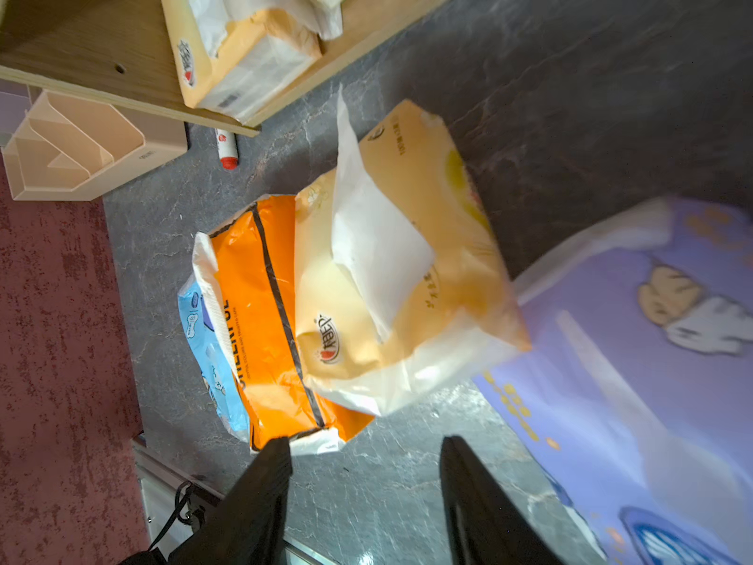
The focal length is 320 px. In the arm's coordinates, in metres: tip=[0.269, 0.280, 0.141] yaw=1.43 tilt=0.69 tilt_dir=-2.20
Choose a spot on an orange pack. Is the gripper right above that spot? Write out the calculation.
Orange pack: pixel (245, 265)
Where the gripper would land: (416, 403)
Error right in the picture ≈ -0.120 m
Error up in the picture ≈ 0.041 m
Picture right, in the arm's axes = (cos(yaw), sin(yaw)) = (cos(1.43), sin(1.43)) = (0.140, 0.990)
Picture up, in the arm's axes = (-sin(yaw), cos(yaw)) = (-0.990, 0.140)
Move = error right × picture right + error up × picture up = -0.120 × (0.140, 0.990) + 0.041 × (-0.990, 0.140) = (-0.057, -0.113) m
Target = tip + move = (0.269, 0.280) + (-0.057, -0.113) = (0.212, 0.167) m
Length of the move = √((-0.057)² + (-0.113)²) = 0.127 m
Lined up (within 0.02 m)? 0.127 ≥ 0.02, so no
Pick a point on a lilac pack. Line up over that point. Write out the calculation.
Lilac pack: pixel (656, 401)
Where the gripper would land: (416, 403)
Error right in the picture ≈ 0.072 m
Error up in the picture ≈ 0.012 m
Picture right, in the arm's axes = (cos(yaw), sin(yaw)) = (cos(1.43), sin(1.43)) = (0.140, 0.990)
Picture up, in the arm's axes = (-sin(yaw), cos(yaw)) = (-0.990, 0.140)
Move = error right × picture right + error up × picture up = 0.072 × (0.140, 0.990) + 0.012 × (-0.990, 0.140) = (-0.002, 0.073) m
Target = tip + move = (0.269, 0.280) + (-0.002, 0.073) = (0.267, 0.353) m
Length of the move = √((-0.002)² + 0.073²) = 0.073 m
Lined up before moving (within 0.02 m)? 0.073 ≥ 0.02, so no
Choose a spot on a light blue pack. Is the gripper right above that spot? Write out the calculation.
Light blue pack: pixel (192, 309)
Where the gripper would land: (416, 403)
Error right in the picture ≈ -0.259 m
Error up in the picture ≈ -0.013 m, ignoring height (the point only appears above the landing spot because of the viewpoint)
Picture right, in the arm's axes = (cos(yaw), sin(yaw)) = (cos(1.43), sin(1.43)) = (0.140, 0.990)
Picture up, in the arm's axes = (-sin(yaw), cos(yaw)) = (-0.990, 0.140)
Move = error right × picture right + error up × picture up = -0.259 × (0.140, 0.990) + (-0.013) × (-0.990, 0.140) = (-0.023, -0.258) m
Target = tip + move = (0.269, 0.280) + (-0.023, -0.258) = (0.246, 0.022) m
Length of the move = √((-0.023)² + (-0.258)²) = 0.259 m
Lined up (within 0.02 m)? 0.259 ≥ 0.02, so no
